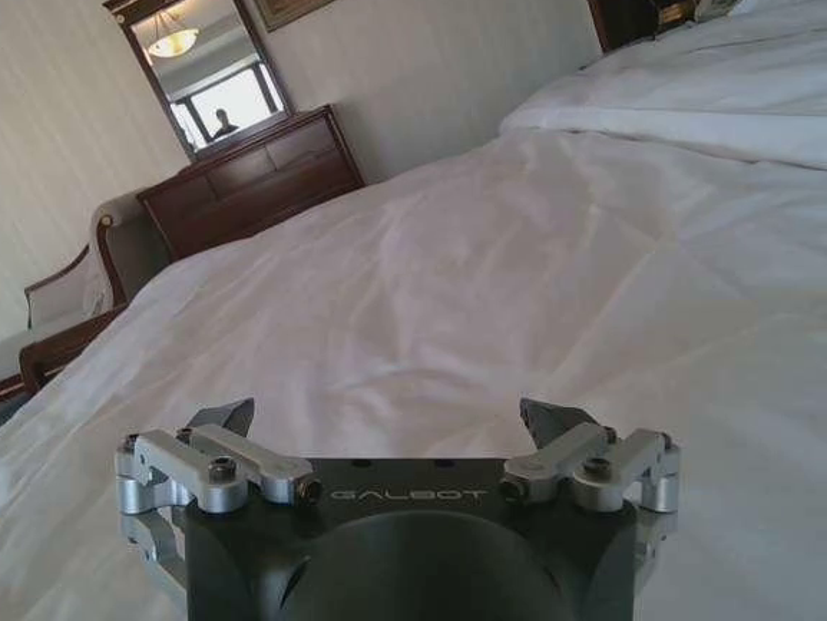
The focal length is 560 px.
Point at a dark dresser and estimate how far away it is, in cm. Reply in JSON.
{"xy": [297, 165], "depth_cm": 298.2}
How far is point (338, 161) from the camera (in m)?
2.977
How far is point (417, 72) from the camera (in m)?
3.274
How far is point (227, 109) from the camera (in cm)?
331.9
